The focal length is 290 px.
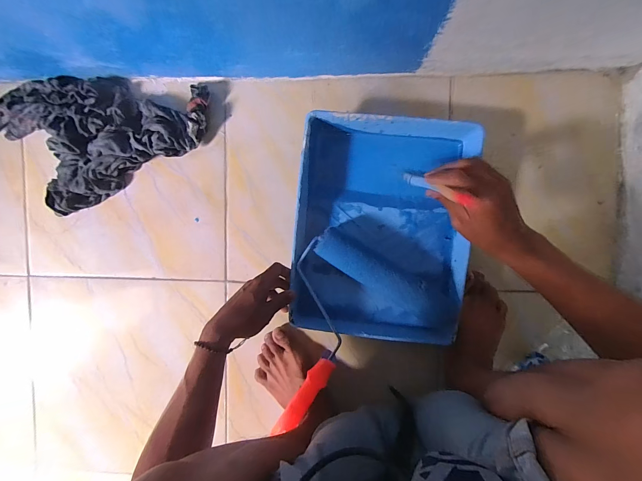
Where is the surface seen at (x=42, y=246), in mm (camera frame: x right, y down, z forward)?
(-528, 11, 559)

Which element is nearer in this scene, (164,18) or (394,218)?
(164,18)

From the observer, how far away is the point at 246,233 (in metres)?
0.549

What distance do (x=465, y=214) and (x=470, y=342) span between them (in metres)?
0.245

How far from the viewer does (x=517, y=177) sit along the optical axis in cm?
51.8

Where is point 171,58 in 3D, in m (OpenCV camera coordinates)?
(-0.243, -0.295, 0.478)

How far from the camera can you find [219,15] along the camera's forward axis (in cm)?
38.0

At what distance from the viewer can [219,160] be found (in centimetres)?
53.8

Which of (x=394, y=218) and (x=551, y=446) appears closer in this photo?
(x=551, y=446)

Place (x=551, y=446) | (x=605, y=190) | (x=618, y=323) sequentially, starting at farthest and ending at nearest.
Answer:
(x=605, y=190)
(x=618, y=323)
(x=551, y=446)

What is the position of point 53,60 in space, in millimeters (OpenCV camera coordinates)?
(-438, -294, 482)

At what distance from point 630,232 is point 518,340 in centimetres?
24.6

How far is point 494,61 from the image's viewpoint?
450mm

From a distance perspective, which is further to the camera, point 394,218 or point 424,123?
point 394,218

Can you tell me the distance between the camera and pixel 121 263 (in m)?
0.572

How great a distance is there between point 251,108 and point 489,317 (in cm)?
54.9

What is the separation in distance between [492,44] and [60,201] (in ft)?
2.441

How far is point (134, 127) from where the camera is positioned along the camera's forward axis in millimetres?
510

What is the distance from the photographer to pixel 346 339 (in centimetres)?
55.1

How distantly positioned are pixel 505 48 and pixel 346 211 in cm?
32.6

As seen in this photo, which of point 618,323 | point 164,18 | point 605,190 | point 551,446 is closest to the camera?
point 551,446

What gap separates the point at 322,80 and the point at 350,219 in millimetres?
247

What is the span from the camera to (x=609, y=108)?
486 millimetres
